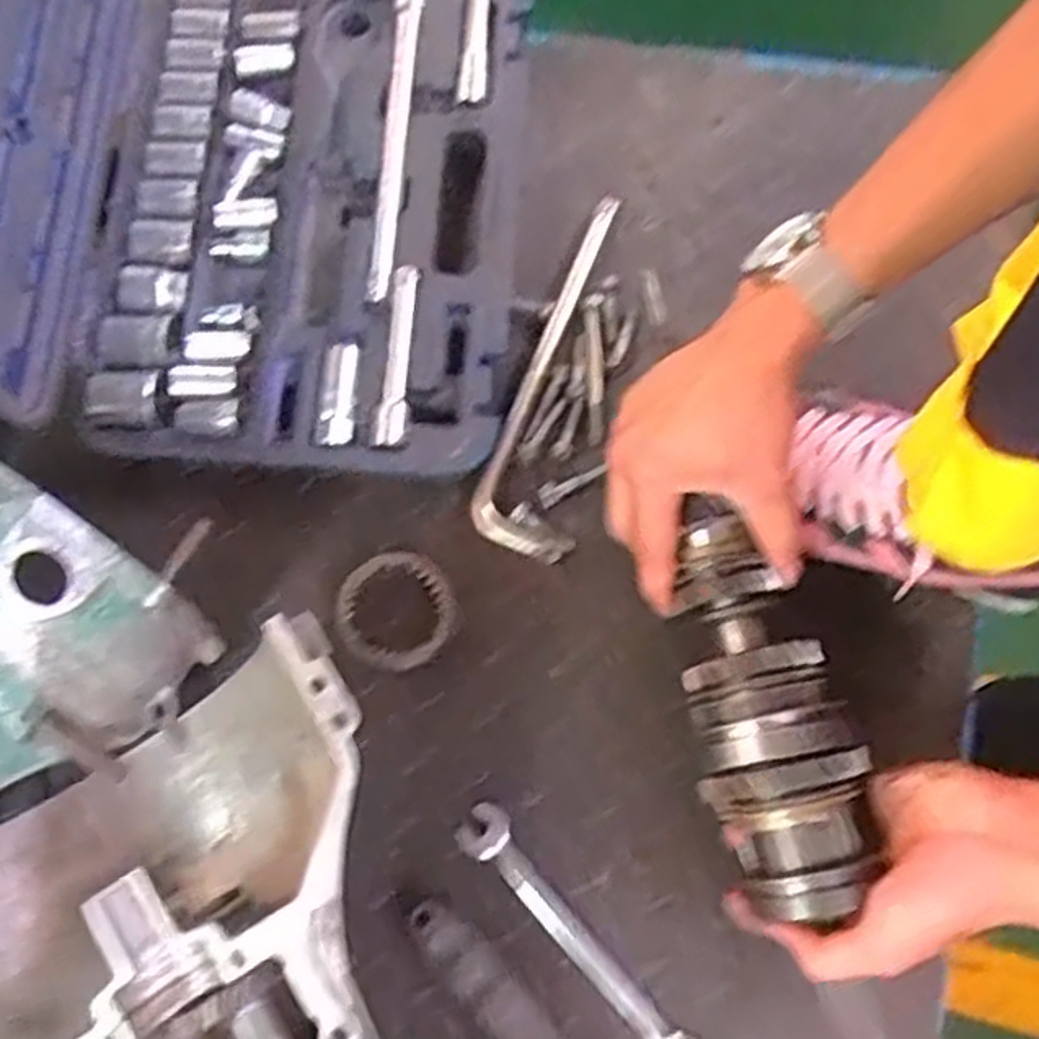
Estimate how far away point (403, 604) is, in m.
0.598
